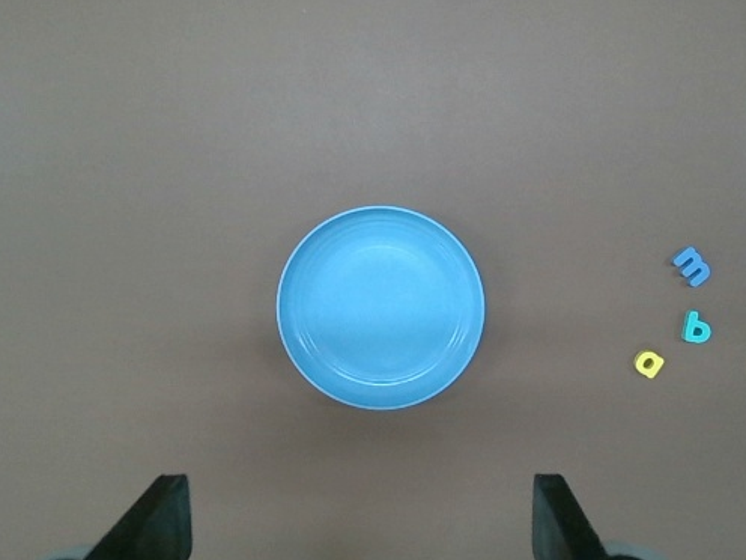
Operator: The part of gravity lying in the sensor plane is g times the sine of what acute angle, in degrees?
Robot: 9 deg
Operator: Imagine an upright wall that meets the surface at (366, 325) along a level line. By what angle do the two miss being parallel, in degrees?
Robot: 88 deg
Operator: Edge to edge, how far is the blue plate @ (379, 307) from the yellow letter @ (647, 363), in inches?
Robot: 6.5 inches
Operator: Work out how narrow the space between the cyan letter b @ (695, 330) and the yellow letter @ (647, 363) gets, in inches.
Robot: 1.2 inches
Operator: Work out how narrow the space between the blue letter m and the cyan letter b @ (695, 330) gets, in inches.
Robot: 1.0 inches
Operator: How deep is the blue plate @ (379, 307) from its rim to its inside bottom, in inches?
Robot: 0.8 inches
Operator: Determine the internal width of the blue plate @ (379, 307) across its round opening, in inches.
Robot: 7.3 inches
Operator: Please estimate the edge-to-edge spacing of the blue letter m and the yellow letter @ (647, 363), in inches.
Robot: 3.0 inches
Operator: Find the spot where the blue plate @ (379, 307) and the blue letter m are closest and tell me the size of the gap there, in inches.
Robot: 7.6 inches
